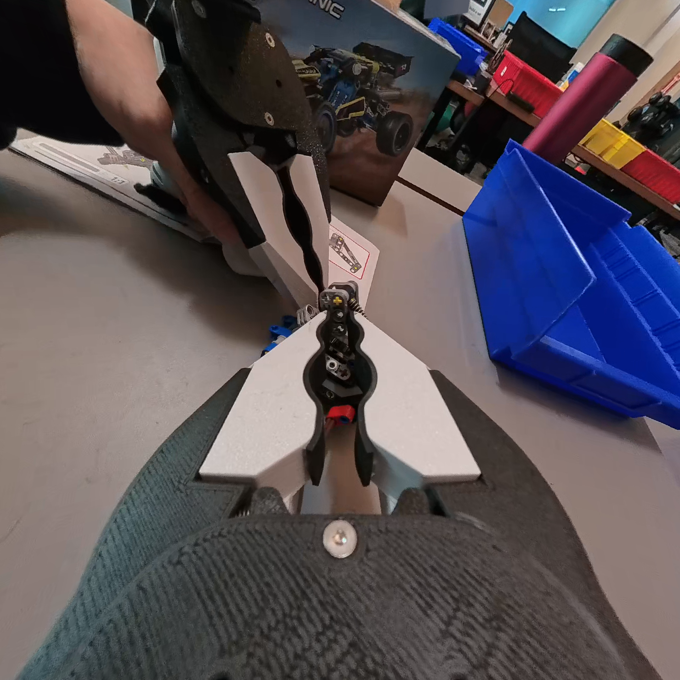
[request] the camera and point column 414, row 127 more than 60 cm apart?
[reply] No
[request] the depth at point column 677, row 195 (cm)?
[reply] ~142.5 cm
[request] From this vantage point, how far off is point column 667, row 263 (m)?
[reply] ~0.331 m
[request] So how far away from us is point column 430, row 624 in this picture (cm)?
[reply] ~4.1 cm
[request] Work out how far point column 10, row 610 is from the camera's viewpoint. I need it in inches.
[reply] ~3.7 in
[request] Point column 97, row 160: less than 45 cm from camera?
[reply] Yes
